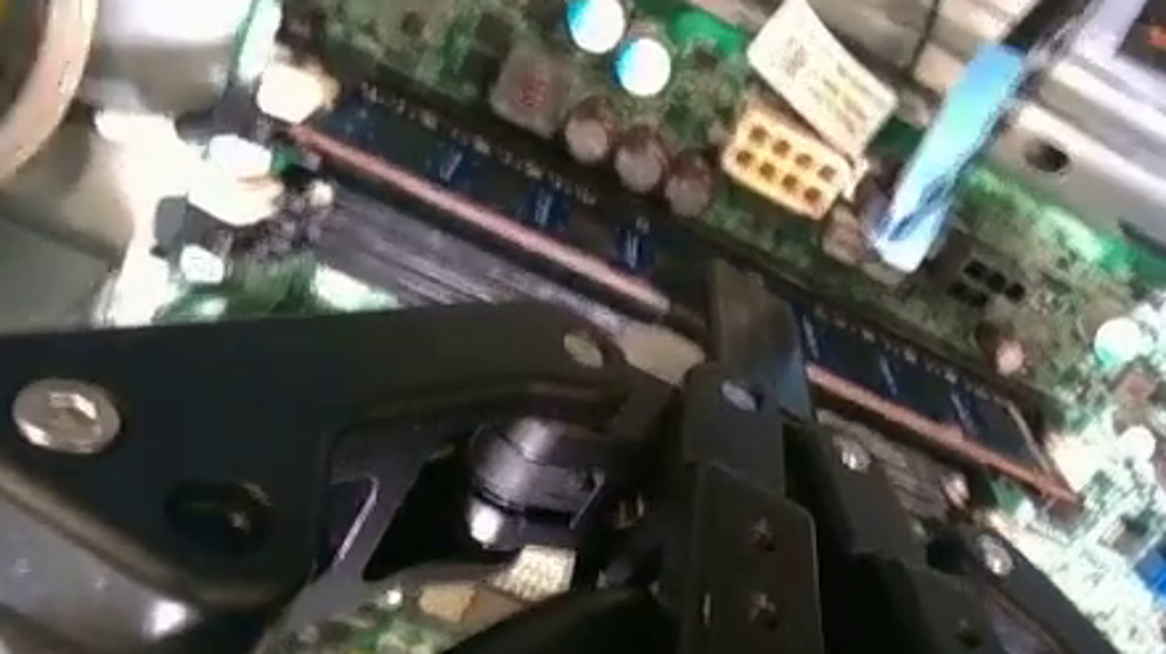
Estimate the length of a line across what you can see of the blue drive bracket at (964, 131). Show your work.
Physical size ~ 3.6 cm
Edges: (885, 260), (1014, 50)
Size in pixels = sqrt((1014 - 885)**2 + (260 - 50)**2) = 246 px
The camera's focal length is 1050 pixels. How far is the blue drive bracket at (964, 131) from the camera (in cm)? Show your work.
Depth = focal length * physical size / size in pixels = 1050 * 3.6 / 246 = 15.4 cm
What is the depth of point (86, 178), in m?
0.185
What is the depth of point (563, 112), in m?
0.164
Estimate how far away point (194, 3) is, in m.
0.171
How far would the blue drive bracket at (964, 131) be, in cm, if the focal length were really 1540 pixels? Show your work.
Depth = focal length * physical size / size in pixels = 1540 * 3.6 / 246 = 22.5 cm
